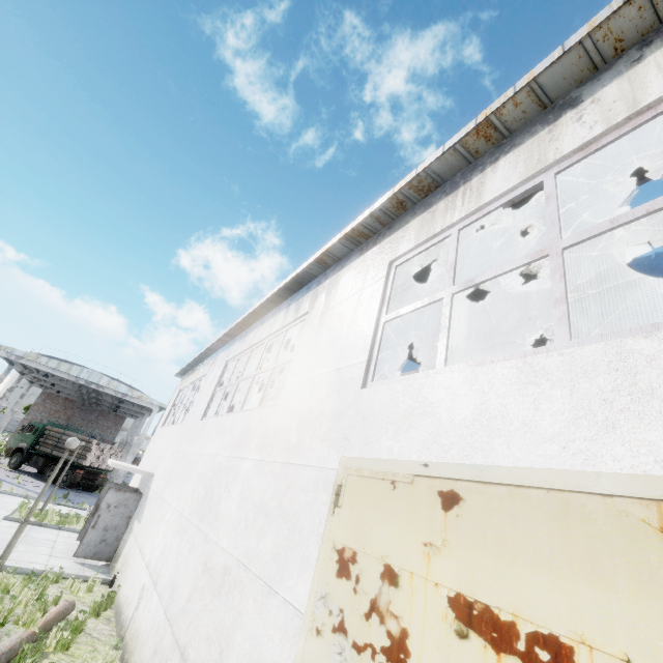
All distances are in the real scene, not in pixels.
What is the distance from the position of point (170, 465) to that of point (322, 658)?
9832mm

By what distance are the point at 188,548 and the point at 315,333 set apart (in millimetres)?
4772

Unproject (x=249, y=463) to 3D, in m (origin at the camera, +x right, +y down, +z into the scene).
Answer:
(-1.45, 2.33, 5.84)

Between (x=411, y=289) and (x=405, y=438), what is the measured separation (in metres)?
4.35

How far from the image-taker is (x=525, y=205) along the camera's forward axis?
194 inches

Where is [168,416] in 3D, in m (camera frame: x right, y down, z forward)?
(-8.34, 4.37, 16.95)

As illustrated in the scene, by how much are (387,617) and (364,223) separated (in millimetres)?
5225

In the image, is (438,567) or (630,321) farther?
(630,321)

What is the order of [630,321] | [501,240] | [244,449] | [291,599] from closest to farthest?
[291,599] → [501,240] → [244,449] → [630,321]

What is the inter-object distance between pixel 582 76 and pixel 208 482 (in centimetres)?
866

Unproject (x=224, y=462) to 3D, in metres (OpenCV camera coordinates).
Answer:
(-2.23, 2.72, 6.88)

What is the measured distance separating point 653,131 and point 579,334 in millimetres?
5278

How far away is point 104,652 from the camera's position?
19.6 ft

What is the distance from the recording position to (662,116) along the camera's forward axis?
268 cm

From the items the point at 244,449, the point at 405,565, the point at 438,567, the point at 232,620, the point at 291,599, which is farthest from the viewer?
the point at 244,449

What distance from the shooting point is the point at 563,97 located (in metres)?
3.59

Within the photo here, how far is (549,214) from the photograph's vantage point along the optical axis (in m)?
3.08

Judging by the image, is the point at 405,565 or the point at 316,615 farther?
the point at 316,615

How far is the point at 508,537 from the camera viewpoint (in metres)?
2.05

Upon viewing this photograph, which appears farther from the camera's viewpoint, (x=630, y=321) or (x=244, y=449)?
(x=630, y=321)

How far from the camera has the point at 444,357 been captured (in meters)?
3.31

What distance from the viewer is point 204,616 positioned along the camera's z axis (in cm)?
464

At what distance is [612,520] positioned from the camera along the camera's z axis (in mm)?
1704
